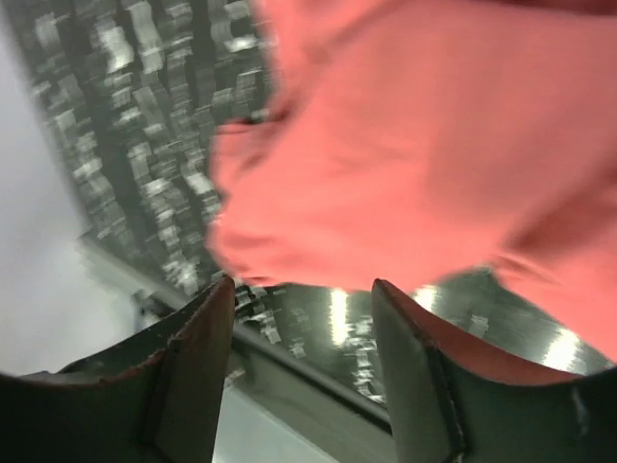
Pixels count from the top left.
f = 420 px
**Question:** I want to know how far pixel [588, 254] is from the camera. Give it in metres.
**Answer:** 0.202 m

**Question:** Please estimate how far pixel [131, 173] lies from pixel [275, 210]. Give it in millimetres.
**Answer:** 299 mm

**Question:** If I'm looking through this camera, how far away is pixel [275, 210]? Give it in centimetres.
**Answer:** 25.6 cm

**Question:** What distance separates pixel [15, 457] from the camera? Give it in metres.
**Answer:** 0.044 m

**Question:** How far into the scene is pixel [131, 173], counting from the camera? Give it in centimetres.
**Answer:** 48.3 cm

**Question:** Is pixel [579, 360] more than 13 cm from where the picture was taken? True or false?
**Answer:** true

